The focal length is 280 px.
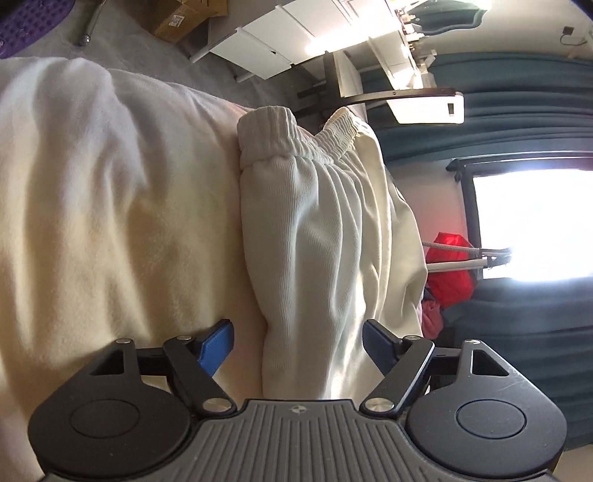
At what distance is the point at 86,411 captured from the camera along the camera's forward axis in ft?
0.150

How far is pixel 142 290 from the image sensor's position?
0.119 metres

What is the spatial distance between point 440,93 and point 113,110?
1.213 m

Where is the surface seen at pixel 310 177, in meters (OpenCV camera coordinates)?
(0.009, -0.061, 0.205)

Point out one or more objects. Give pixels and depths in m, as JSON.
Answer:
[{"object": "cream trousers", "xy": [326, 230], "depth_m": 0.214}]

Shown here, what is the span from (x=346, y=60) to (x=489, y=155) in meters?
1.127

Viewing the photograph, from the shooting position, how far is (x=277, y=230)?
18.3 cm

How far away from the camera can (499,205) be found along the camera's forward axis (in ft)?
4.956

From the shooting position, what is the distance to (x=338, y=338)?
0.210 m

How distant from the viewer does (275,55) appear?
907mm

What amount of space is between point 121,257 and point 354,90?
1508 mm

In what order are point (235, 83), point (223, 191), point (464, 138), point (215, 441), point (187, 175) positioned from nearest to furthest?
point (215, 441)
point (187, 175)
point (223, 191)
point (235, 83)
point (464, 138)

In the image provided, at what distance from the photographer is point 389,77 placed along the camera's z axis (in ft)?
3.702

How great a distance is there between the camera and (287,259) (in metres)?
0.185

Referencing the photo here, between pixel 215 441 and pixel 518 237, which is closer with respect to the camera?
pixel 215 441

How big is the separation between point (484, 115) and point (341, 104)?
1.048 metres

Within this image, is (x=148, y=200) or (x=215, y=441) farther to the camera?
(x=148, y=200)

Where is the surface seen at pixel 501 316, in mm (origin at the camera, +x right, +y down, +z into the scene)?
(1334, 390, 1420)
